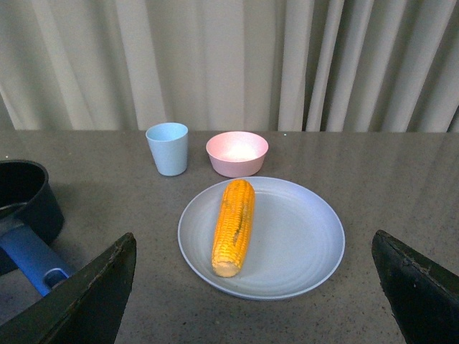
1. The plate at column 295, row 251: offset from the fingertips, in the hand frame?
right: 8.1 centimeters, down: 21.4 centimeters, forward: 20.9 centimeters
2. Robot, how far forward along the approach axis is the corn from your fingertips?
20.7 centimeters
